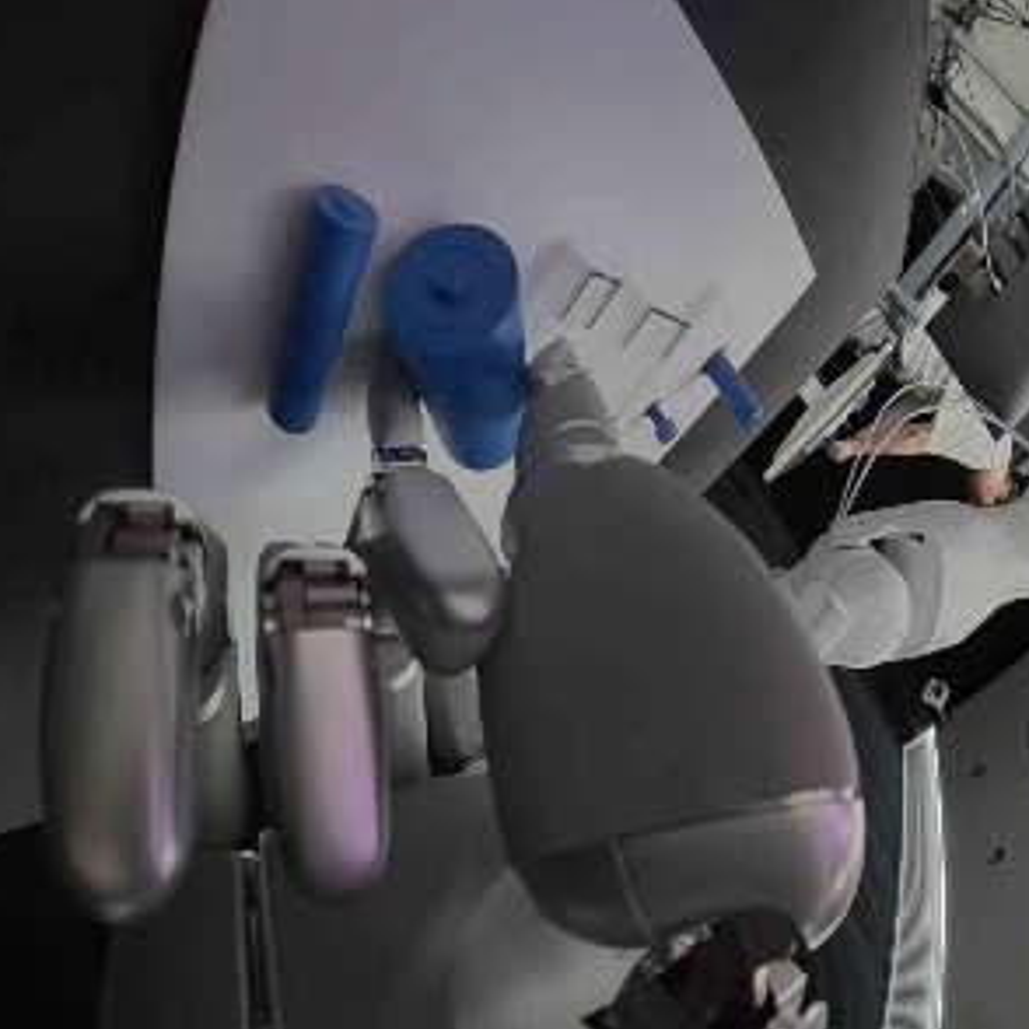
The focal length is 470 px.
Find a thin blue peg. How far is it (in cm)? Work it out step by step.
Location: (316, 302)
Edges: (292, 433), (349, 191)
Span in pixels = √((349 - 292)² + (433 - 191)²) = 249 px
Actual span ≈ 5.1 cm
Distance from the camera = focal length × actual span / span in pixels = 470 × 5.1 / 249 = 9.6 cm
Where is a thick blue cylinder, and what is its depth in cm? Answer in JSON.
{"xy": [460, 334], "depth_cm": 10.4}
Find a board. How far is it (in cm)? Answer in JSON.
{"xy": [477, 8], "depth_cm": 7.8}
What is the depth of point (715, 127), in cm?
14.1
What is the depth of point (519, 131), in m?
0.11
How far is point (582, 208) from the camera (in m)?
0.14
